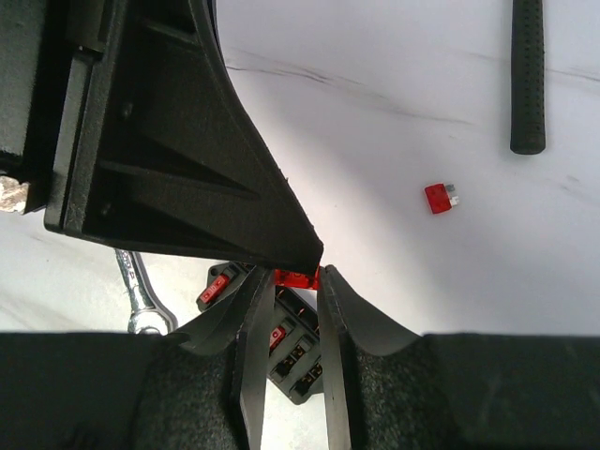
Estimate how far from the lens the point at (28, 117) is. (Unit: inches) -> 3.5 inches
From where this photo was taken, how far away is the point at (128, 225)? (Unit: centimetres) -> 11.1 centimetres
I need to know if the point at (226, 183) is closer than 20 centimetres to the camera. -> yes
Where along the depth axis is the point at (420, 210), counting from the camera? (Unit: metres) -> 0.245 metres
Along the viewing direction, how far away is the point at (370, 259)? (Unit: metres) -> 0.246 metres
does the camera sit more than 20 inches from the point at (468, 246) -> no
